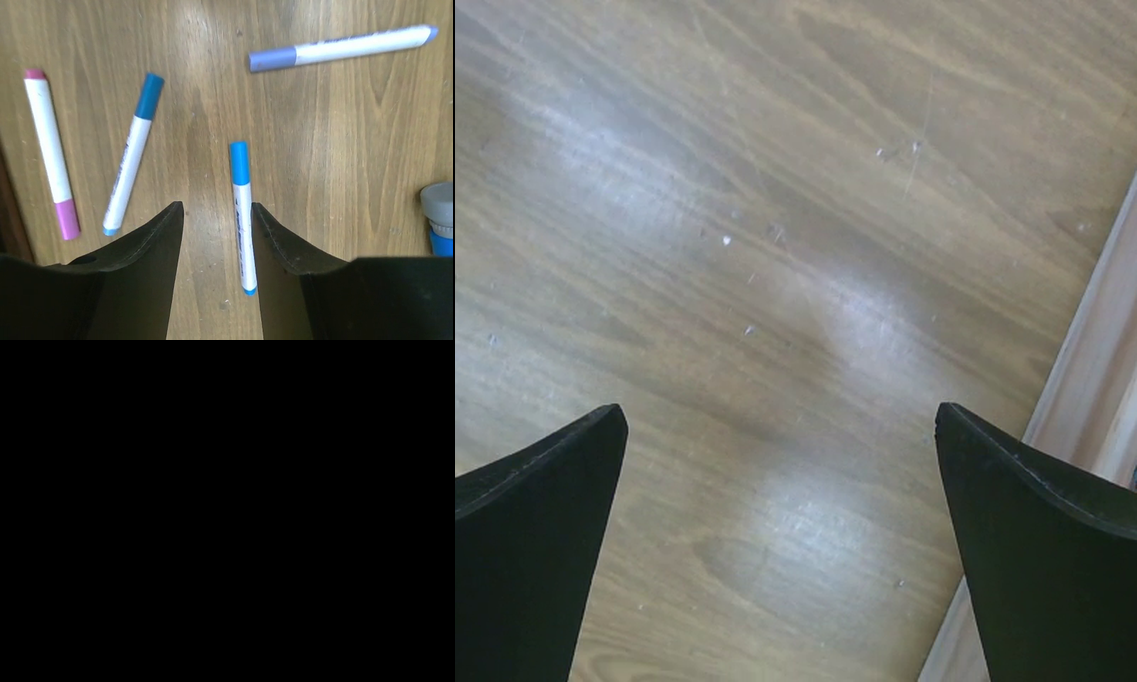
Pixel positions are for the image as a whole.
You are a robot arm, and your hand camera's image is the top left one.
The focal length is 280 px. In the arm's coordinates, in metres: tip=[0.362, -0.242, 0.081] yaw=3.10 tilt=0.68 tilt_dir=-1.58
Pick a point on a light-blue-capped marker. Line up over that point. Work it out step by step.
Light-blue-capped marker: at (241, 213)
Spot straight below the gripper: (222, 182)
Offset right in the image: about 0.014 m
Offset up in the image: about -0.021 m
Image right, in the arm's axes = (cos(yaw), sin(yaw)) = (cos(3.10), sin(3.10)) = (-0.999, 0.042)
Image up, in the arm's axes = (-sin(yaw), cos(yaw)) = (-0.042, -0.999)
Move = offset right * image right + offset up * image up = 0.014 * (-0.999, 0.042) + (-0.021) * (-0.042, -0.999) = (-0.013, 0.022) m
New position = tip + move = (0.362, -0.242) + (-0.013, 0.022) = (0.349, -0.220) m
Length of the move = sqrt((-0.013)^2 + 0.022^2) = 0.026 m
Lined up to begin with (within 0.02 m)? 0.026 >= 0.02, so no
